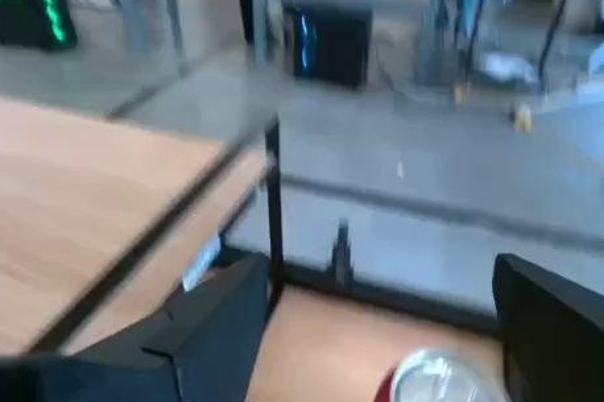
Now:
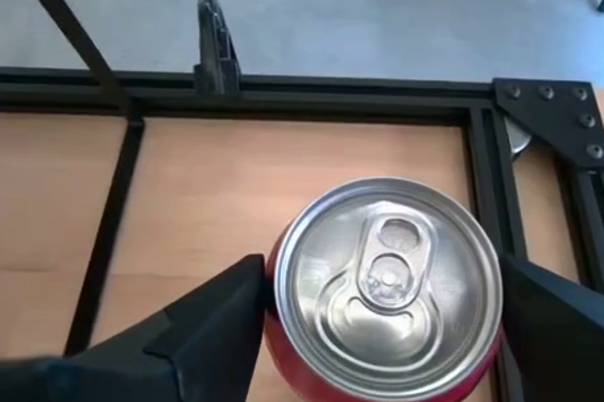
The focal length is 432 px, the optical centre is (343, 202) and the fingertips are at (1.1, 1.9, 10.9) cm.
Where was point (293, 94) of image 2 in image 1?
[386, 295]
